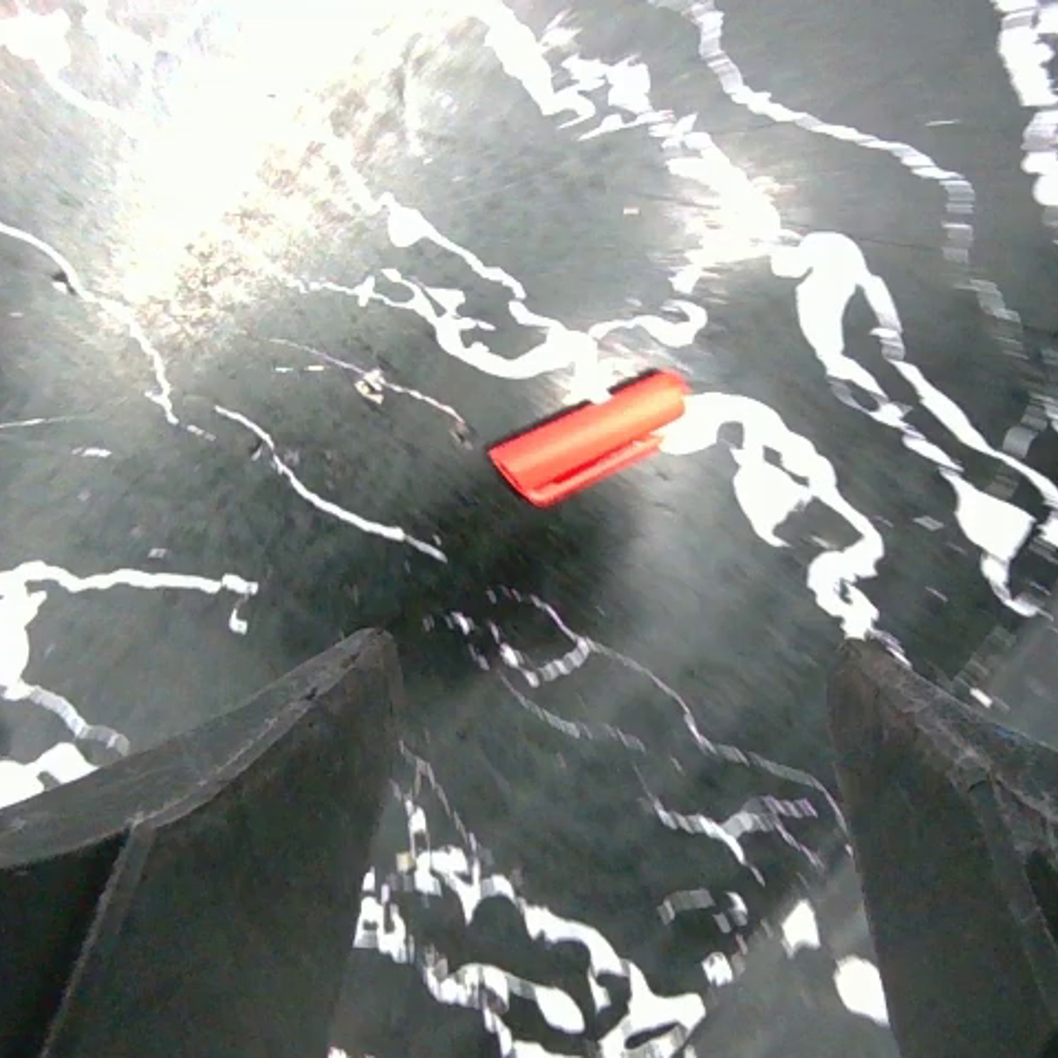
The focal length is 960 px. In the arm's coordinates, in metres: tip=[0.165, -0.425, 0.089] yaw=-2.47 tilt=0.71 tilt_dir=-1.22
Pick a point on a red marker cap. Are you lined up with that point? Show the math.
Red marker cap: at (574, 450)
Where the gripper would land if lowered straight down: (533, 559)
Offset right in the image ≈ 0.008 m
Offset up in the image ≈ 0.024 m
Image right, in the arm's axes = (cos(yaw), sin(yaw)) = (cos(-2.47), sin(-2.47)) = (-0.783, -0.622)
Image up, in the arm's axes = (-sin(yaw), cos(yaw)) = (0.622, -0.783)
Move = offset right × image right + offset up × image up = 0.008 × (-0.783, -0.622) + 0.024 × (0.622, -0.783) = (0.009, -0.024) m
Target = tip + move = (0.165, -0.425) + (0.009, -0.024) = (0.174, -0.449) m
Distance to move = √(0.009² + (-0.024)²) = 0.026 m
Lined up (within 0.02 m)? 0.026 ≥ 0.02, so no
